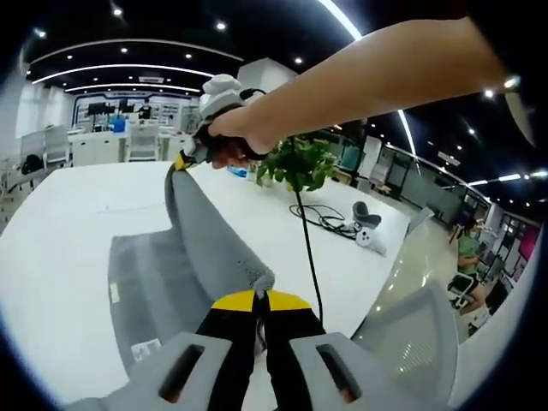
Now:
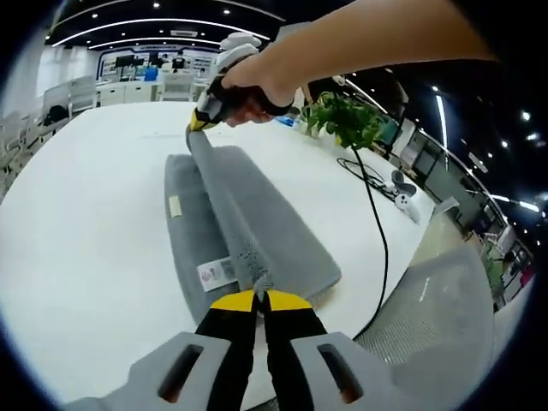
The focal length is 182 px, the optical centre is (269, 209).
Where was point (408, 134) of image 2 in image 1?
[375, 152]
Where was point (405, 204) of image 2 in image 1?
[367, 240]
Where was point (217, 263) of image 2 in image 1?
[147, 343]
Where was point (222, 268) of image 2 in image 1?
[151, 347]
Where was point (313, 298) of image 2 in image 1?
hidden
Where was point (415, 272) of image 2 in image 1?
[373, 322]
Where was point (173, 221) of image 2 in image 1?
[116, 306]
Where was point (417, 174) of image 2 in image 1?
[391, 188]
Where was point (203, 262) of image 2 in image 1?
[137, 342]
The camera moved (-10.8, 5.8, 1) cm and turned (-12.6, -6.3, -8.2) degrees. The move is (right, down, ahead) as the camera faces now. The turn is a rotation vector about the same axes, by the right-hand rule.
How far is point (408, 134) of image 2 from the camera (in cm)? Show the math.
Match in image 1: (375, 152)
Lens distortion: too large to triangulate
Depth by eye ≈ 441.4 cm
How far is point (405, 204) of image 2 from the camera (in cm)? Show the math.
Match in image 1: (367, 240)
Lens distortion: too large to triangulate
Depth by eye ≈ 54.0 cm
